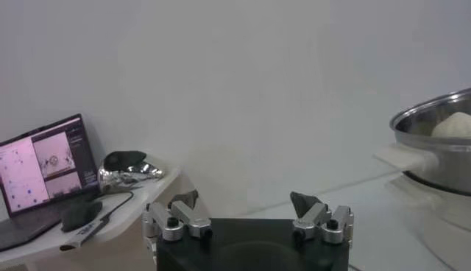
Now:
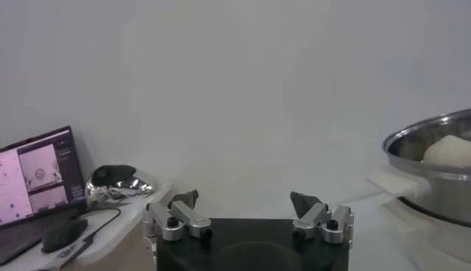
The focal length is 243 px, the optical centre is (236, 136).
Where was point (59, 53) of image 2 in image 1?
[66, 41]
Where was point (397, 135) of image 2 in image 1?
[405, 113]
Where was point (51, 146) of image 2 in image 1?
[63, 133]
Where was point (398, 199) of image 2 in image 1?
[405, 174]
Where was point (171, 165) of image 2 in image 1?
[180, 150]
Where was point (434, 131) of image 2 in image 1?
[442, 109]
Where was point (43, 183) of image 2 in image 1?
[58, 170]
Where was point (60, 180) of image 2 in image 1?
[73, 167]
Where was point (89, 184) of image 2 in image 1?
[101, 170]
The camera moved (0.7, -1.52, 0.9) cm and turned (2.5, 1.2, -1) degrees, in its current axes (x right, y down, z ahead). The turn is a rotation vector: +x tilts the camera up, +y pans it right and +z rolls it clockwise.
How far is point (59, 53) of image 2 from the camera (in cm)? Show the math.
Match in image 1: (66, 41)
Lens distortion: small
Without the rotation = (66, 41) rotated by (-2.5, -1.2, 1) degrees = (63, 49)
Parallax in x = 63 − 59 = 4 px, too small to triangulate
Depth by eye ≈ 71.8 cm
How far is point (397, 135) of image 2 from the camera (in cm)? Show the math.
Match in image 1: (405, 113)
Lens distortion: small
Without the rotation = (405, 113) rotated by (-2.5, -1.2, 1) degrees = (397, 127)
Parallax in y = 127 − 135 = -8 px, too small to triangulate
Depth by eye ≈ 45.7 cm
